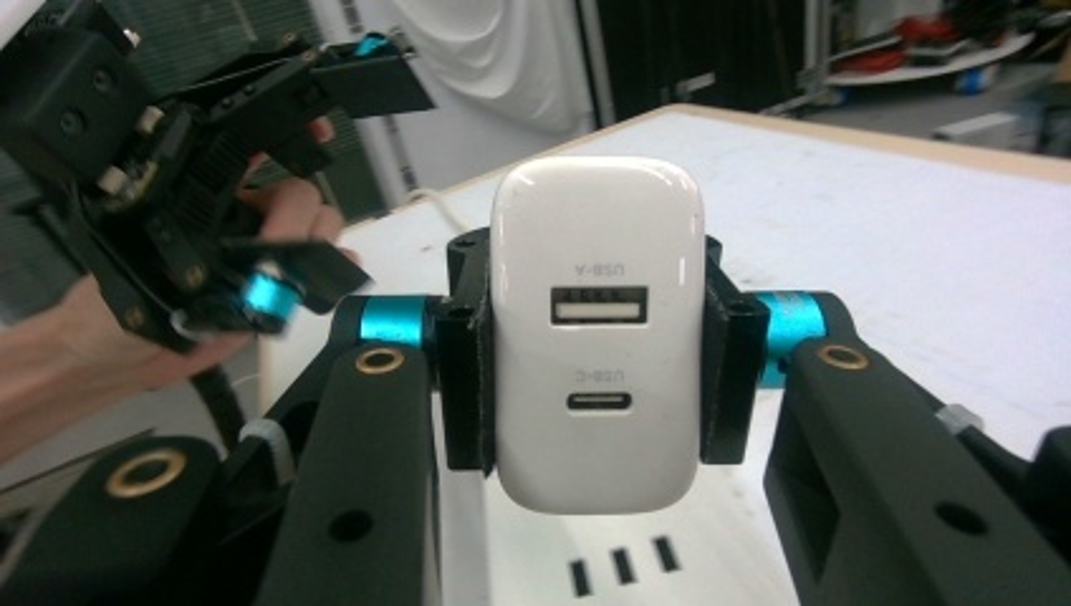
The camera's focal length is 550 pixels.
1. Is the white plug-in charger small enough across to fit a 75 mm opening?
yes
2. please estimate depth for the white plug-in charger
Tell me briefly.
87 mm, roughly.
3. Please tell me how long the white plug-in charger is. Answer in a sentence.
It comes to about 58 mm.
